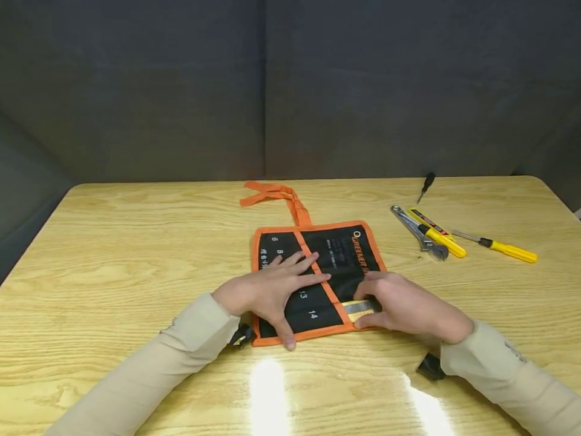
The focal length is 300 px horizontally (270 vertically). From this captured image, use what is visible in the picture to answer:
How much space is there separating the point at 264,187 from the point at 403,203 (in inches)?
11.01

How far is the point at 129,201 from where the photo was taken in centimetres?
60.2

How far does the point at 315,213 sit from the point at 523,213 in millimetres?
409

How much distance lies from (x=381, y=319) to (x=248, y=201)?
0.340 meters

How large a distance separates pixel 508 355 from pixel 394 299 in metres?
0.123

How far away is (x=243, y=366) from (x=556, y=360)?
40.8cm

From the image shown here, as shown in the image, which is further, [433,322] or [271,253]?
[271,253]

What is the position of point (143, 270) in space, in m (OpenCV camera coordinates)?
(-0.232, 0.093, 0.491)

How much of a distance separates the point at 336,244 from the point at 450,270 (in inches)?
7.40

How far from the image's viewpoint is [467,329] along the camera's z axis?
301 millimetres

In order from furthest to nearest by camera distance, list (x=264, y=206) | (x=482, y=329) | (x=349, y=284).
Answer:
(x=264, y=206) → (x=349, y=284) → (x=482, y=329)

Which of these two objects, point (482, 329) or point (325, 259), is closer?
point (482, 329)

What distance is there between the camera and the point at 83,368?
396mm

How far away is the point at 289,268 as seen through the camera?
1.372ft

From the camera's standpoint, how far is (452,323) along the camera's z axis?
30.6 centimetres

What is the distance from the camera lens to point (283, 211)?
1.834 ft

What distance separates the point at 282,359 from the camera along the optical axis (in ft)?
1.267

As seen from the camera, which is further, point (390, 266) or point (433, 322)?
point (390, 266)

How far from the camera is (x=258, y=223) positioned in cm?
54.1

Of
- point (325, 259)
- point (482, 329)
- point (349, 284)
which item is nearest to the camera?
point (482, 329)

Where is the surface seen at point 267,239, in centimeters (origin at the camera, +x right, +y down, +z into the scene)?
(-3.8, 4.1, 50.4)

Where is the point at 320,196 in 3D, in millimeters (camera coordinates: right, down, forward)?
(60, -47, 588)

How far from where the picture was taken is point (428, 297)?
0.332m
